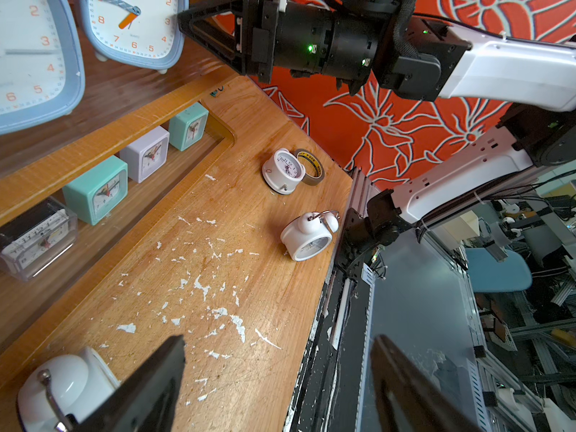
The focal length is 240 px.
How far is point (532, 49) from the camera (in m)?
0.245
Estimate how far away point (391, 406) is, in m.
0.071
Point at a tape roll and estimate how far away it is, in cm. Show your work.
Location: (311, 157)
Edge pixels: (303, 149), (317, 185)
Size in pixels = √((317 - 303)² + (185 - 149)²) = 39 px
Physical size ≈ 10.6 cm
Distance from the camera = focal length · physical size / size in pixels = 240 · 10.6 / 39 = 65.2 cm
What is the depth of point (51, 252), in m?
0.240
